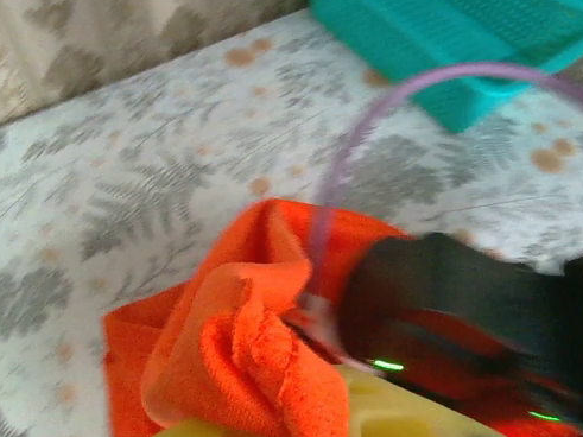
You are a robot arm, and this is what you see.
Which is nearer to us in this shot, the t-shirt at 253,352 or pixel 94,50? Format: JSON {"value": "t-shirt at 253,352"}
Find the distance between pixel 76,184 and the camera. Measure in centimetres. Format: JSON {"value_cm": 48.0}
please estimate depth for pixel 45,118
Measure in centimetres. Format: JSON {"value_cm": 52.6}
